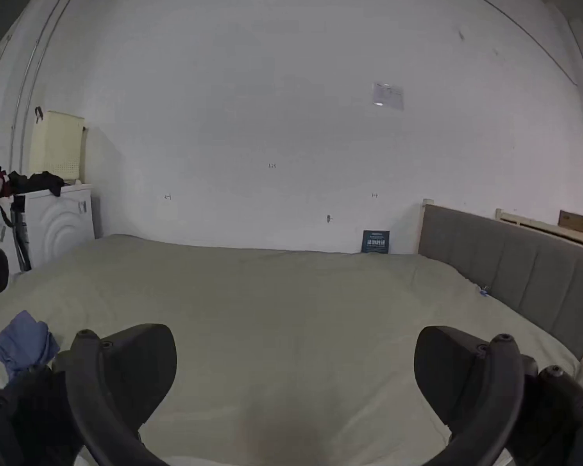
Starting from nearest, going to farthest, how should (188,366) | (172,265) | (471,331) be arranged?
(188,366) < (471,331) < (172,265)

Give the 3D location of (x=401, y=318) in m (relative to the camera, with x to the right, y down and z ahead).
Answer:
(0.332, 0.265, 0.593)

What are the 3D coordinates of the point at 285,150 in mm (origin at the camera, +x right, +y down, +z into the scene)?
(-34, -462, 1190)

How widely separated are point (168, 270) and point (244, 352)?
0.558m

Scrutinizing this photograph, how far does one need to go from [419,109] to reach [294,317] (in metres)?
1.416

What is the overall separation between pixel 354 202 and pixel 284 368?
1035mm

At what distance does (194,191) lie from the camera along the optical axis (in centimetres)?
122.8

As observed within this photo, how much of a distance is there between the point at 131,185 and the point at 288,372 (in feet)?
4.753

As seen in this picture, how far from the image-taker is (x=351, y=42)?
3.379 ft

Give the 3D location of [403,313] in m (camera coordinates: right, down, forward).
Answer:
(0.350, 0.260, 0.619)

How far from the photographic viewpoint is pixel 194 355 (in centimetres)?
42.8

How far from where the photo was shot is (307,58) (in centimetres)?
106.0

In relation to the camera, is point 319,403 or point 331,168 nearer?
point 319,403

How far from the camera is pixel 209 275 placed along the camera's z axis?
83.4 cm

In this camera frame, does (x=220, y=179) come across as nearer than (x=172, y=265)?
No

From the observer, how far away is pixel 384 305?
677 millimetres

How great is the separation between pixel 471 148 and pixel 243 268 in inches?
67.10

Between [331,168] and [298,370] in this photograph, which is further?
[331,168]

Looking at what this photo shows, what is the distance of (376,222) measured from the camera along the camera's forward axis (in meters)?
1.293

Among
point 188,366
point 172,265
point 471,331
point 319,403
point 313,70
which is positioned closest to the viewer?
point 319,403

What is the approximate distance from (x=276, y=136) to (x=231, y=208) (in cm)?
48.7

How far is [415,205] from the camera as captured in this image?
4.167 feet

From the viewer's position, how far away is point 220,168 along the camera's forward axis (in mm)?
1204
